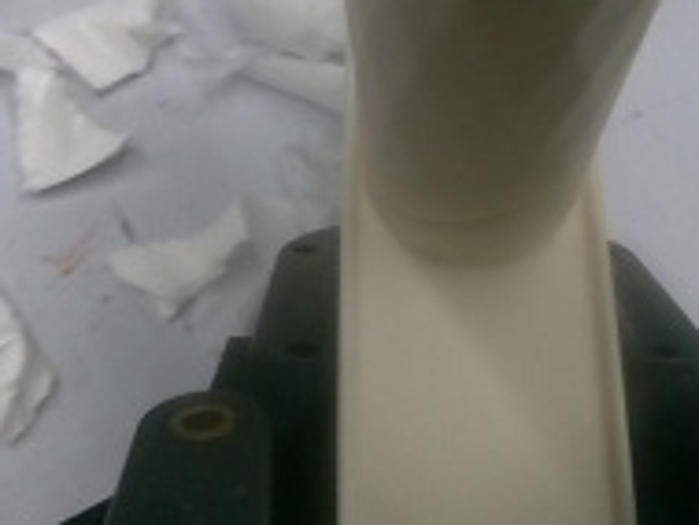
**Question:** I'd like the distance from the camera to point (297, 90). (Unit: inches) Just the number.
**Answer:** 7.2

**Question:** Point (275, 349) is it farther from camera than point (101, 183)? Return a boolean.
**Answer:** false

**Question:** Depth ordering question: point (660, 268) in front of point (660, 367) relative to the camera? Return a boolean.
**Answer:** false

**Question:** For this image, determine the depth of point (490, 486). (Unit: inches) Just the number.
**Answer:** 2.9

**Question:** Could you work out the distance between point (101, 183) and point (490, 486), in inches? Just the number.
**Answer:** 4.4

**Question:** How far away does point (597, 231) sit from the point where this was shot, in inches? Just the number.
**Answer:** 3.5

**Question:** dist point (660, 367) to point (660, 268), in inches? Just the number.
**Answer:** 4.6

